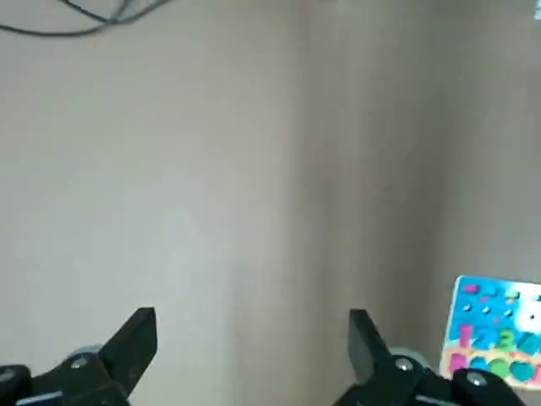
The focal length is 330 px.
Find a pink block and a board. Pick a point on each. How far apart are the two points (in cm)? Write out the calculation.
Pink block: at (467, 330), depth ~ 54.6 cm
Board: at (493, 334), depth ~ 54.6 cm
Gap in the image plane ~ 4.5 cm
Depth gap = 54.6 - 54.6 = 0.0 cm
Total distance = sqrt(gap in the image plane**2 + depth gap**2) = sqrt(4.5**2 + 0.0**2) = 4.5 cm
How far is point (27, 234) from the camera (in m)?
0.53
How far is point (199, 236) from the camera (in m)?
0.53
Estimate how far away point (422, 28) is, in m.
0.51
